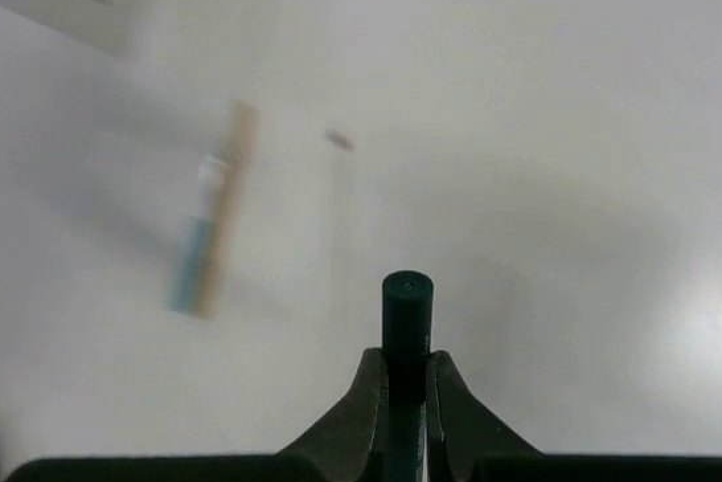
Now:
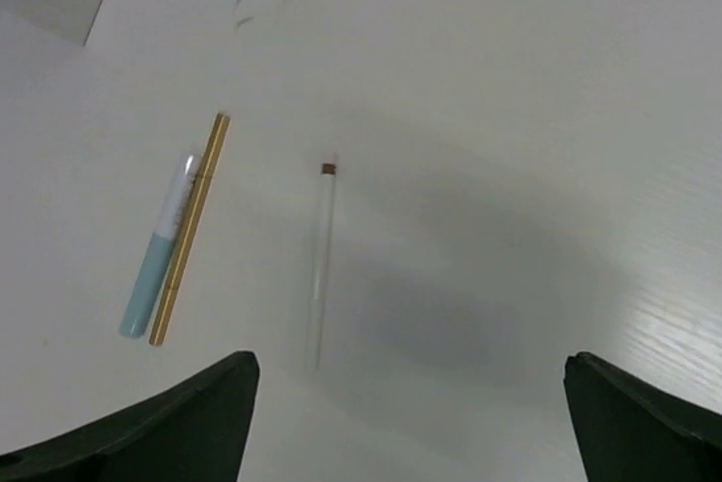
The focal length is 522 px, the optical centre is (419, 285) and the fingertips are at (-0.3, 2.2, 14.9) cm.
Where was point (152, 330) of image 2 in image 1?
[197, 303]
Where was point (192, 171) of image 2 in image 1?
[220, 155]
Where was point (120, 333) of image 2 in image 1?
[168, 308]
